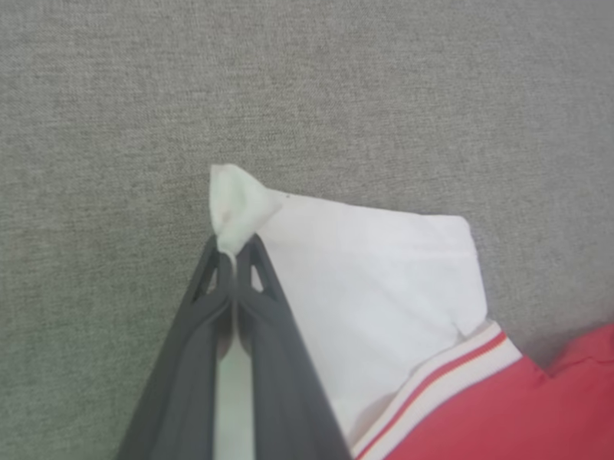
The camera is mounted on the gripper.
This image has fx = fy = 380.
what is distance between the point at (493,9) and the point at (583,346)
Report lengths in cm.

Roughly 18.9 centimetres in a straight line.

What is the depth value of the point at (493,9) (cm)?

Somewhere near 22.1 centimetres.

Tell me: the point at (470,419) or the point at (14,124), which is nearer the camera?

The nearer one is the point at (14,124).

Looking at this photo, what's the depth of the point at (583,346) (cm)?

21.4 centimetres from the camera.

How far is the point at (369,24) located from the point at (569,377) (cm)?

roughly 20.4 centimetres

